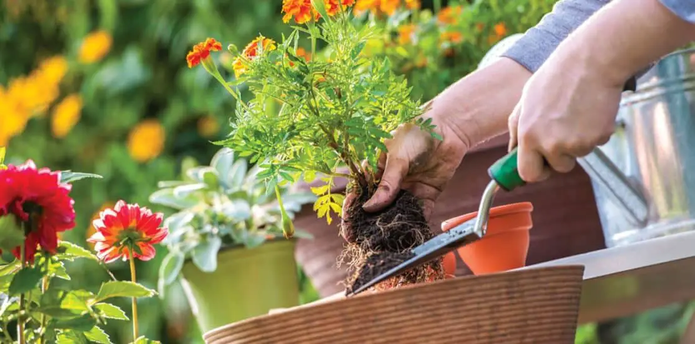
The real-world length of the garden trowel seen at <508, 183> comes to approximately 0.26 m.
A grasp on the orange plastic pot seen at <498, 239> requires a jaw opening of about 0.08 m.
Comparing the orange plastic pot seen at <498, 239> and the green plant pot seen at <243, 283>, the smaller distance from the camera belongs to the orange plastic pot.
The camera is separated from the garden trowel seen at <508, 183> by 1.21 m.
